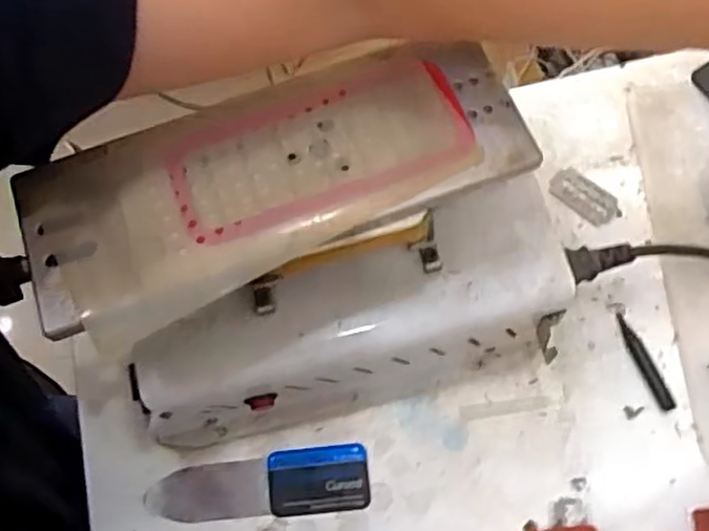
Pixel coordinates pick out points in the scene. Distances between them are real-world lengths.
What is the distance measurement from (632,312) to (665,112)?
13.4 cm

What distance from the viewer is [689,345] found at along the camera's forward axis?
40.9cm

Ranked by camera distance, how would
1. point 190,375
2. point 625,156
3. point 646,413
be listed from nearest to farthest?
point 190,375
point 646,413
point 625,156

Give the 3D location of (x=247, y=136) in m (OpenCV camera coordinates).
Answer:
(-0.044, -0.052, 0.292)

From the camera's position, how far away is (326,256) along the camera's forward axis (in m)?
0.291

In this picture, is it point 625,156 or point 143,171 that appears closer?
point 143,171

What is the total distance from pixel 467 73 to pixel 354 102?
0.163ft

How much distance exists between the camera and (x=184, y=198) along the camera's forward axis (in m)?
0.285

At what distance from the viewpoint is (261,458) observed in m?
0.396

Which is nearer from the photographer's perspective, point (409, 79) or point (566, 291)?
point (409, 79)

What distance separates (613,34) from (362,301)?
156 millimetres

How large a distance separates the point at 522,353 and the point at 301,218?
0.187 metres

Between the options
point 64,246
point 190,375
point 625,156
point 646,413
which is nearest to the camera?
point 64,246

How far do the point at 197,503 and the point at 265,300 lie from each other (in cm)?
13.3

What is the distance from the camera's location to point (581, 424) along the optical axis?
40.0cm

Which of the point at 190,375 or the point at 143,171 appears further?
the point at 190,375

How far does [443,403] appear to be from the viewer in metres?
0.407

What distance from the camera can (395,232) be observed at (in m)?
0.292

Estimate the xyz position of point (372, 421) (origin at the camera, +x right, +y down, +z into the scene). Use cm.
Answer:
(1.0, 8.8, 40.5)

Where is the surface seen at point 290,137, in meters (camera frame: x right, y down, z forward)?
(-0.026, -0.052, 0.294)

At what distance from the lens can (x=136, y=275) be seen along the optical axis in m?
0.276

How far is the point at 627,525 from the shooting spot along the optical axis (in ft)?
1.250

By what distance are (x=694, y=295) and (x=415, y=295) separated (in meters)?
0.186
